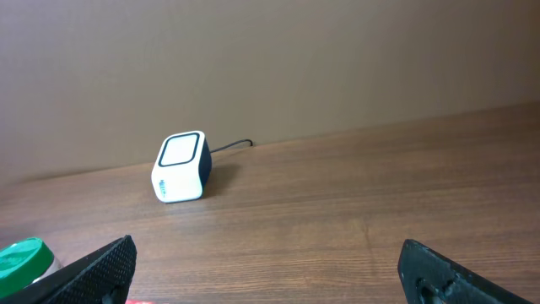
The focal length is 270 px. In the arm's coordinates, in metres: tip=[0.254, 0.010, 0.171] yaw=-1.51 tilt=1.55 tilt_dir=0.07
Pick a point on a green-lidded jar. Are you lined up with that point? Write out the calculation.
Green-lidded jar: pixel (29, 262)
Spot straight below the gripper: below the image
Offset right in the image ~ -0.281 m
Offset up in the image ~ 0.136 m
Image right, in the arm's axes = (cos(yaw), sin(yaw)) = (cos(-1.51), sin(-1.51)) = (0.061, -0.998)
Image up, in the arm's axes = (-sin(yaw), cos(yaw)) = (0.998, 0.061)
Move = offset right * image right + offset up * image up = -0.281 * (0.061, -0.998) + 0.136 * (0.998, 0.061) = (0.119, 0.289) m
Target = tip + move = (0.254, 0.010) + (0.119, 0.289) = (0.373, 0.299) m
Length of the move = sqrt(0.119**2 + 0.289**2) = 0.313 m
Lined up (within 0.02 m)? 0.313 >= 0.02, so no
